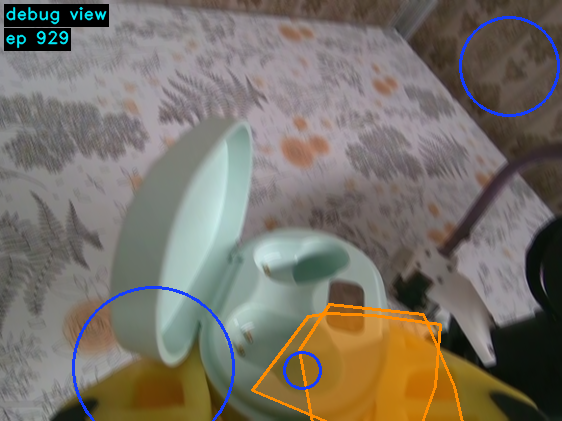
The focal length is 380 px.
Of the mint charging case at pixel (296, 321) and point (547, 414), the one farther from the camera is point (547, 414).
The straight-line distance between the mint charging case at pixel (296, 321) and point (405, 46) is 33.8 in.
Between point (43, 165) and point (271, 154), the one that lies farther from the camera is point (271, 154).
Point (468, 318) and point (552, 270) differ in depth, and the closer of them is point (552, 270).
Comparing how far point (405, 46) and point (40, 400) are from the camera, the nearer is point (40, 400).
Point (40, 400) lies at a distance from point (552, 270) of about 11.5 in.
